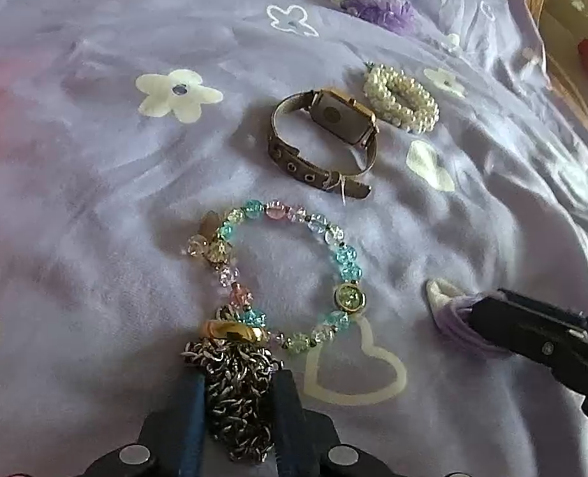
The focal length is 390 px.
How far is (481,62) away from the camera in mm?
544

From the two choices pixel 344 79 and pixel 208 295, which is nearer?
pixel 208 295

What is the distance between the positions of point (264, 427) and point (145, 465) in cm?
4.5

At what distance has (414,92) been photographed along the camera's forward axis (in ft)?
0.86

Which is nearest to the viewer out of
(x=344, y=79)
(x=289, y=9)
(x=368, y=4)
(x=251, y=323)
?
(x=251, y=323)

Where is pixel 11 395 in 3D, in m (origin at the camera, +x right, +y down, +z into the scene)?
(-0.083, 0.046, 0.088)

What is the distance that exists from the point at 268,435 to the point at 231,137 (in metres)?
0.13

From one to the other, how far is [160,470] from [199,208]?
10.5 cm

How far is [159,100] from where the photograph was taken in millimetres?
179

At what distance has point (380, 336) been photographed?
14.3 centimetres

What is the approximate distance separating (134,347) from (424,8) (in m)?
0.59

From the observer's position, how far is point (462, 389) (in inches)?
5.41

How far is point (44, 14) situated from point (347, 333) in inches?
10.49

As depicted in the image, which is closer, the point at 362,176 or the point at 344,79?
the point at 362,176

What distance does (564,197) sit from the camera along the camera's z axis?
0.972 ft

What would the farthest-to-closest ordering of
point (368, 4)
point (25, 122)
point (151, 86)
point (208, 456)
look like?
1. point (368, 4)
2. point (151, 86)
3. point (25, 122)
4. point (208, 456)

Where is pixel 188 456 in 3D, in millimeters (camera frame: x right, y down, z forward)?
(-22, 47, 73)

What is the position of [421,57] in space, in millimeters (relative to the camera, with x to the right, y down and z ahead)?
(125, -174, 336)

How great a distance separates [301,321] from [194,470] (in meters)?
0.07

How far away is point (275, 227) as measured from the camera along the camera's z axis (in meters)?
0.16

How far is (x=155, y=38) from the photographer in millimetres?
207

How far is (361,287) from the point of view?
0.509ft

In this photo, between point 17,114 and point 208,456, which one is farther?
point 17,114
